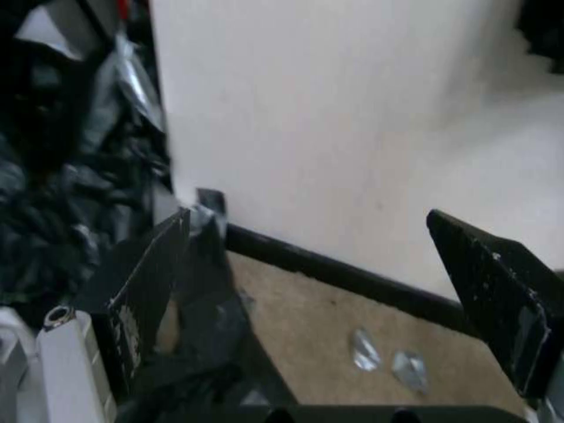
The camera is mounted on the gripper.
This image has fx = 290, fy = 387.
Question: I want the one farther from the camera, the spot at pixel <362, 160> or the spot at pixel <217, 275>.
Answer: spot at pixel <217, 275>

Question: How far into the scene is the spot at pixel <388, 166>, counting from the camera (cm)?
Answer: 41.5

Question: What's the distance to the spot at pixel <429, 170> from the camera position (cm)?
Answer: 40.2

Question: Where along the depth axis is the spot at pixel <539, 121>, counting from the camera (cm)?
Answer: 33.7

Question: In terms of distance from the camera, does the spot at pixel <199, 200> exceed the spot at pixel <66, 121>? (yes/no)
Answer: Yes.

